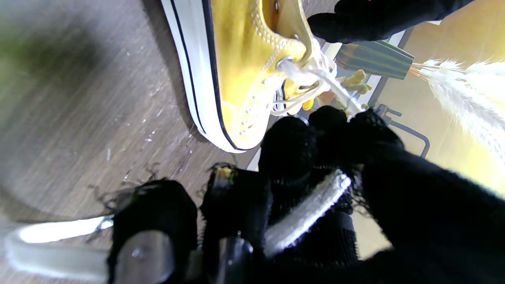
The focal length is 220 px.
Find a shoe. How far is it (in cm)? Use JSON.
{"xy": [247, 45], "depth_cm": 11.9}
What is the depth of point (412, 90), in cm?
53.7
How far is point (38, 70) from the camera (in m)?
0.082
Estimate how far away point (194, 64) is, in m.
0.138
